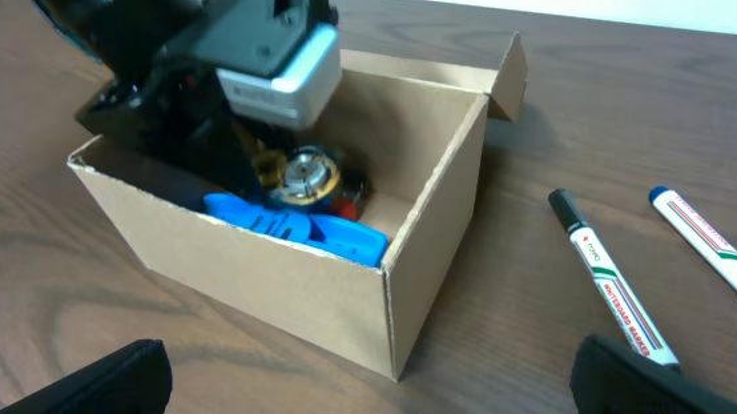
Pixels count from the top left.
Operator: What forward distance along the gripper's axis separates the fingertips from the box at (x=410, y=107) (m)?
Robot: It's 0.194 m.
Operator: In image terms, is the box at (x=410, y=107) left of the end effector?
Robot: No.
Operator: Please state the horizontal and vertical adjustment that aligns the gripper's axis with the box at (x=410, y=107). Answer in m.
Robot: It's 0.026 m to the right and 0.020 m up in the gripper's frame.
